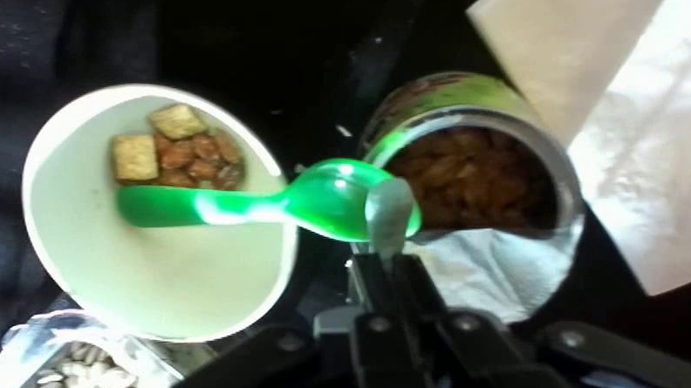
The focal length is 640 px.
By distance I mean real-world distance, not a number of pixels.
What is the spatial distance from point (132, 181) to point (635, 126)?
0.737 ft

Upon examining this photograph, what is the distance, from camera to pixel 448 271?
0.793 ft

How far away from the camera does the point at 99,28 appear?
11.39 inches

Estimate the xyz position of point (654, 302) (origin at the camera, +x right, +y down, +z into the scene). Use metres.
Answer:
(0.148, 0.053, 0.326)

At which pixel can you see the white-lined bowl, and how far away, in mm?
[123,280], 284 mm

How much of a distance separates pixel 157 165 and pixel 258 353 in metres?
0.20

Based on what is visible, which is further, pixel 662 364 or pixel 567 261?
pixel 567 261

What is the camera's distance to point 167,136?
0.950 feet

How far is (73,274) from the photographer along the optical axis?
267 mm

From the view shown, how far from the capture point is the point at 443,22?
0.28 m

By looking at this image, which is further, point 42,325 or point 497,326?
point 42,325

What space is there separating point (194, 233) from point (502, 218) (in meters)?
0.14

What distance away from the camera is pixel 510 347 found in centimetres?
12.3

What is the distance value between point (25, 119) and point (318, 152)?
149mm

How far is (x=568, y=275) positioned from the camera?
32.4cm

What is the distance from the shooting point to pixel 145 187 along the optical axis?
0.28 metres

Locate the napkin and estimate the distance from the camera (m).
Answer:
(642, 196), 0.305 m

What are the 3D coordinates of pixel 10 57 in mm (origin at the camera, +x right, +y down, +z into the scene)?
(-162, -67, 297)

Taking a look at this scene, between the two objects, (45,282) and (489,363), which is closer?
(489,363)

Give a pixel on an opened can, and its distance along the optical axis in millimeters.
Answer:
(454, 89), 256 millimeters

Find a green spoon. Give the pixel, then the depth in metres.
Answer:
[335, 201], 0.226 metres
